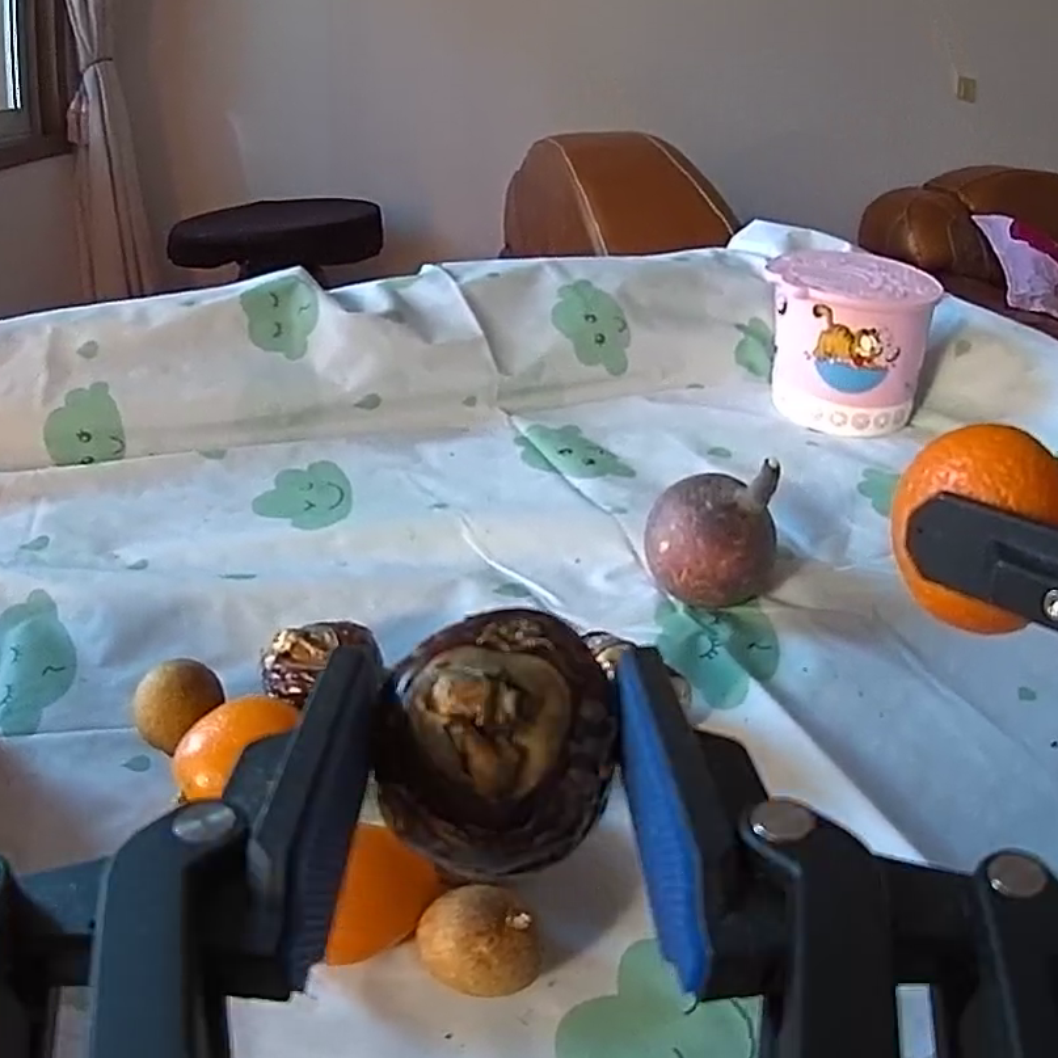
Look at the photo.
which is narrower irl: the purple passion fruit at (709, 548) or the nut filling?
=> the nut filling
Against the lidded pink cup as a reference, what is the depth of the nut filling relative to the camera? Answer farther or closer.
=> closer
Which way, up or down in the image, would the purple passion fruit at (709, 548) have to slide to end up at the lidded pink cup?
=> up
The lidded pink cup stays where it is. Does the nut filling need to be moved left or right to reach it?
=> right
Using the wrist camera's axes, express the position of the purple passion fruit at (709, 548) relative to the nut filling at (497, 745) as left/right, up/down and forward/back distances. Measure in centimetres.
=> right 7.1 centimetres, up 1.0 centimetres, forward 15.5 centimetres
